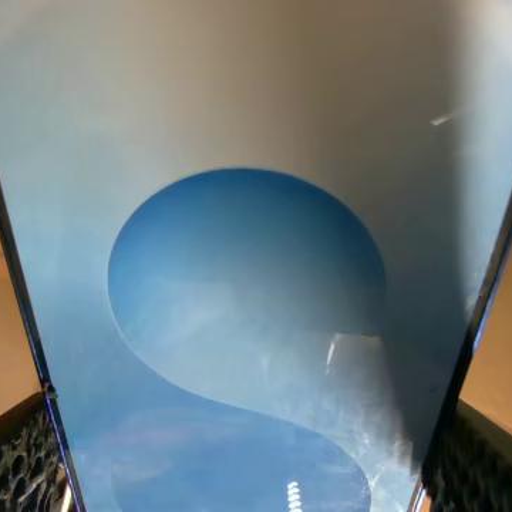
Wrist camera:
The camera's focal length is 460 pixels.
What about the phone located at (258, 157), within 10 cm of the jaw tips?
Yes.
